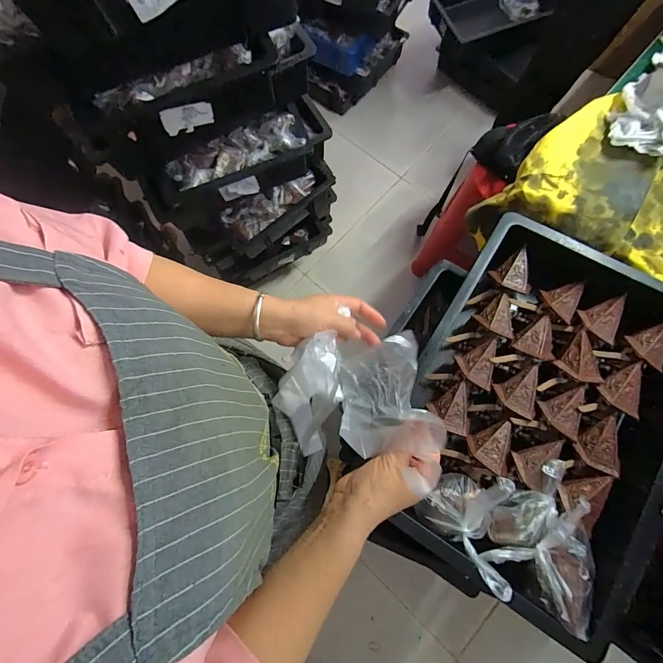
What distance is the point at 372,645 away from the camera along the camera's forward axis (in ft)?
3.379

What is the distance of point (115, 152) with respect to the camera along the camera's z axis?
0.598 m

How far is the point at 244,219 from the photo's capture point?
0.895 meters

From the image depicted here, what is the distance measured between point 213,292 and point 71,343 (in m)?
0.203

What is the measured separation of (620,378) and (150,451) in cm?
56.4

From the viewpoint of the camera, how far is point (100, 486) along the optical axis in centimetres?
17.5

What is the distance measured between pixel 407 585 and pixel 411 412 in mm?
1042

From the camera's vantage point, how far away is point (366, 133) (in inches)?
59.82

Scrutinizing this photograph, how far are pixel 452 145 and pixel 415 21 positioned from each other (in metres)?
0.513

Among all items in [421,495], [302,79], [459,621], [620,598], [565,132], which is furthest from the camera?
[459,621]

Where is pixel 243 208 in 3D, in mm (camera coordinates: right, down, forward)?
(-226, -316, 892)

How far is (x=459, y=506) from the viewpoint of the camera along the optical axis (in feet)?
1.328

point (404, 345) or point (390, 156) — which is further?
point (390, 156)

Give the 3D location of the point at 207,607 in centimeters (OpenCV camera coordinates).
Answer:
(-6.3, 14.1, 17.7)

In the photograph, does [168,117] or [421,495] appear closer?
[421,495]

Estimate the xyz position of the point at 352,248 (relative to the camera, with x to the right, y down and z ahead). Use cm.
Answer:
(8.7, -34.9, 145.4)

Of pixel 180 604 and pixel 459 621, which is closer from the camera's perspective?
pixel 180 604

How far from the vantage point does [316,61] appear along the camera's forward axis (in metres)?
1.372

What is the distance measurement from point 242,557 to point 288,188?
0.862 m

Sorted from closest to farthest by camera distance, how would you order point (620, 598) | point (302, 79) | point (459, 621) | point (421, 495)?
point (421, 495)
point (620, 598)
point (302, 79)
point (459, 621)

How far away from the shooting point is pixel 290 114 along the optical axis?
0.700m

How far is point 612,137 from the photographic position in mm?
588

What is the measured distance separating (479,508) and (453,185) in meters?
1.010
